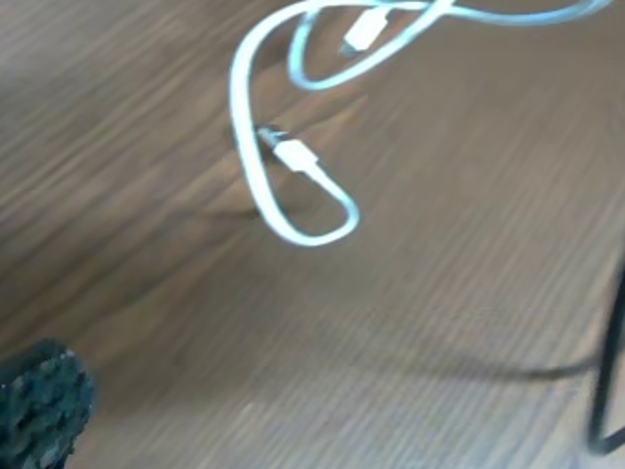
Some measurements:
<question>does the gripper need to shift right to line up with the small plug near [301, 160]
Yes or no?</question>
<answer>no</answer>
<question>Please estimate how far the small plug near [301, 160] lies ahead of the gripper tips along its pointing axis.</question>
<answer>Approx. 7.9 inches.</answer>
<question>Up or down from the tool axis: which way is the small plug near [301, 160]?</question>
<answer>Down.</answer>
